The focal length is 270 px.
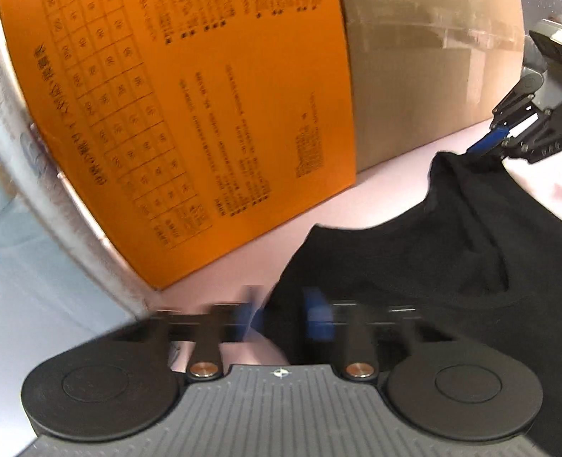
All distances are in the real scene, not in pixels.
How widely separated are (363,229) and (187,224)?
0.148 m

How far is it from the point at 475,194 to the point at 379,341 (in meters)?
0.224

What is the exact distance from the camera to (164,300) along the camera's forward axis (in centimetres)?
21.4

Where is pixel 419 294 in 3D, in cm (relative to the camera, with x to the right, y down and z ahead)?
(9.9, 4.7, 16.7)

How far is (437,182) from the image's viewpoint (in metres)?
0.245

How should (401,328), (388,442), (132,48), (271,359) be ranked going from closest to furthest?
1. (388,442)
2. (401,328)
3. (132,48)
4. (271,359)

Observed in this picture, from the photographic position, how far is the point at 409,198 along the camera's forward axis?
248 mm

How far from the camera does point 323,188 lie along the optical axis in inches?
10.20

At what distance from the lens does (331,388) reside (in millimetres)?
54

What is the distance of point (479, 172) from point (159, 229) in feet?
1.095

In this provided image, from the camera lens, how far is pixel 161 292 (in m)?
0.222

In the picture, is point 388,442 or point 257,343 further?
point 257,343

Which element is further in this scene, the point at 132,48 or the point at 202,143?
the point at 202,143

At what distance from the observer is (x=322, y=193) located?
0.860 ft

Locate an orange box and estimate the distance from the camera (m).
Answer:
(195, 131), 0.166 m

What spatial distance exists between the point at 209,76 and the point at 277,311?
0.166 metres

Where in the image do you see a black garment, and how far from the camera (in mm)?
(405, 267), 189 mm

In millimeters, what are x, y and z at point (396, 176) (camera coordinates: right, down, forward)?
(131, -60, 279)

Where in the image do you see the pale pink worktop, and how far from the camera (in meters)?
[395,181], 0.273 meters

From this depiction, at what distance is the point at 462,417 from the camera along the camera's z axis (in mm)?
36
